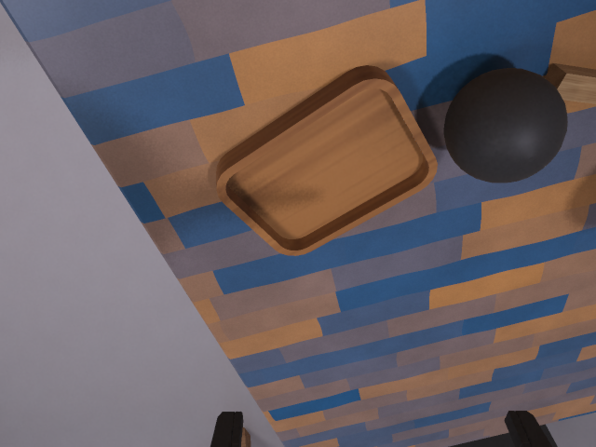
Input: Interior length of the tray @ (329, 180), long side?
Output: 79 millimeters.
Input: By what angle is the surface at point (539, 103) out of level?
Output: 50°.
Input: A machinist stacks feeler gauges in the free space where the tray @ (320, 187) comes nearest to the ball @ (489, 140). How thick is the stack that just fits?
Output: 7 millimeters.
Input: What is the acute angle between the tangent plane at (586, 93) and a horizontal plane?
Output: 0°.
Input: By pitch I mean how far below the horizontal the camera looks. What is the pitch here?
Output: 46°.
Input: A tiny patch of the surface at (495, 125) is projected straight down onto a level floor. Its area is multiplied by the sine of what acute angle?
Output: 40°.
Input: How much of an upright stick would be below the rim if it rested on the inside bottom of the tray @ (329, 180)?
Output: 8 millimeters.
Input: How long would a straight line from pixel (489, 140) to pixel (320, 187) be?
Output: 77 millimeters.
